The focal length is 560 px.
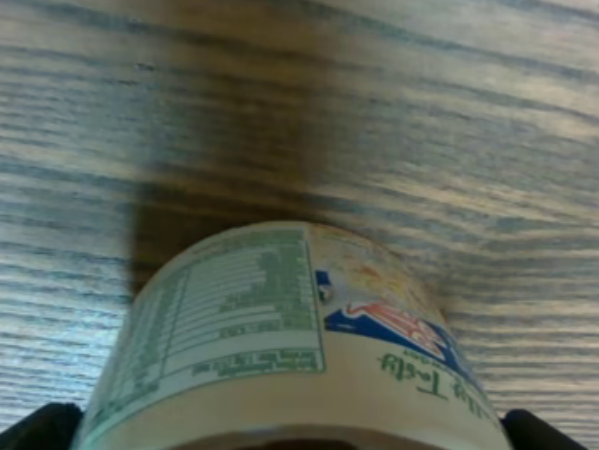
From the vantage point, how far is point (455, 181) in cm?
10.8

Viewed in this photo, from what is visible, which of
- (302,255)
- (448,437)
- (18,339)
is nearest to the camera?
(448,437)

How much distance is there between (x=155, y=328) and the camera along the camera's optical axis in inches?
3.16

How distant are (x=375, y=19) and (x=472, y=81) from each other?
21mm

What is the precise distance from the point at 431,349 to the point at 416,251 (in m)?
0.038

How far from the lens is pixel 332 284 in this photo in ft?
0.274

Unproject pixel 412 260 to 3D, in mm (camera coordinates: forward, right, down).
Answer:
(114, 23, 7)

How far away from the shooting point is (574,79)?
0.102 metres

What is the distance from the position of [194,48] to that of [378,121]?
35mm

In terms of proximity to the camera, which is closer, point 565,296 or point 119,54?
point 119,54

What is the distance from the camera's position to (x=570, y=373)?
5.02 inches

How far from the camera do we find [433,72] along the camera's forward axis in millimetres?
100

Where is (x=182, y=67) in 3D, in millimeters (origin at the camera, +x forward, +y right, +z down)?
(97, -20, -27)

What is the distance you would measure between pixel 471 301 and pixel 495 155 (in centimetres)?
3.2

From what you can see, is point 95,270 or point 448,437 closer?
point 448,437

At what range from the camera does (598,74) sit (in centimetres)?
10.2

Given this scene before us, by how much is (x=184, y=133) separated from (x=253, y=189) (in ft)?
0.054

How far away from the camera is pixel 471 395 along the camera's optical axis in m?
0.073

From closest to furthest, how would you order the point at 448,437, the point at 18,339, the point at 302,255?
1. the point at 448,437
2. the point at 302,255
3. the point at 18,339

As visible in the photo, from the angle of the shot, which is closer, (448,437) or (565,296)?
(448,437)

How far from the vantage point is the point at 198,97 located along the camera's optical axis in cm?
9.9

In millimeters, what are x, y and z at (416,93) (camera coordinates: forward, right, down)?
(101, 21, -24)
